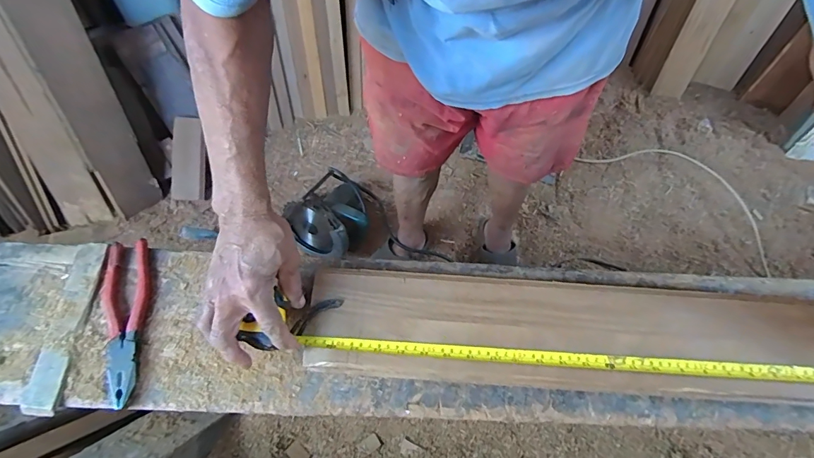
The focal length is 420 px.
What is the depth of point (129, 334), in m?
0.485
